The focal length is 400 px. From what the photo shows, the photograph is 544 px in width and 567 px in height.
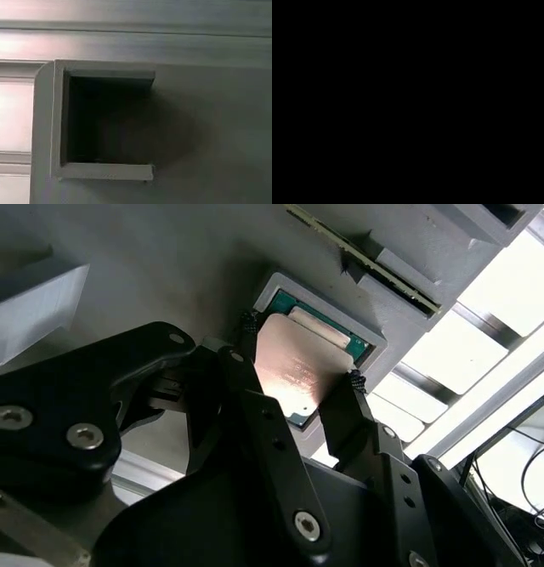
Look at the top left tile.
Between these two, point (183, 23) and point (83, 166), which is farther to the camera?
point (183, 23)

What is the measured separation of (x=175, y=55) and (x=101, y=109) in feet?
0.134

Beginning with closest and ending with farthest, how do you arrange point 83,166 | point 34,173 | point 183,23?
1. point 83,166
2. point 34,173
3. point 183,23

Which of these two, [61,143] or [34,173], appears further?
[34,173]

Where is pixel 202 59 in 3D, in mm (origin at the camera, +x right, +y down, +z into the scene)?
(29, -18, 180)

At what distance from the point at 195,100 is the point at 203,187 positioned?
0.121ft

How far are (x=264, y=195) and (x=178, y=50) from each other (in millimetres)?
72

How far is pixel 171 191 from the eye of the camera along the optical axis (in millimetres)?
164

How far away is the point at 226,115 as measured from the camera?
0.559 feet

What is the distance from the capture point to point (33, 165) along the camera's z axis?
163 mm

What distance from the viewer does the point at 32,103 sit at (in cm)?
17.3

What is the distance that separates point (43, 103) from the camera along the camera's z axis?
167 millimetres

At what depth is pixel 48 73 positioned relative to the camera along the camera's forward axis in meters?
0.170

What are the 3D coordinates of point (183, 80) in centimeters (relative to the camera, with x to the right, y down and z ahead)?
(2.0, -0.9, 17.2)

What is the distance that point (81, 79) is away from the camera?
0.447ft

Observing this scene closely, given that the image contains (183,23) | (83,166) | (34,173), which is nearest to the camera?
(83,166)

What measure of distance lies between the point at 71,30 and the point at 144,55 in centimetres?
3.4

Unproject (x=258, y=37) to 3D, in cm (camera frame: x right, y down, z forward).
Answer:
(5.4, -2.8, 18.3)

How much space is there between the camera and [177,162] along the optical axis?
166 mm

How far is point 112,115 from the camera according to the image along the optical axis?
16.8cm

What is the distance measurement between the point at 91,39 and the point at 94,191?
66 mm

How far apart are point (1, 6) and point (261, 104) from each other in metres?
0.121
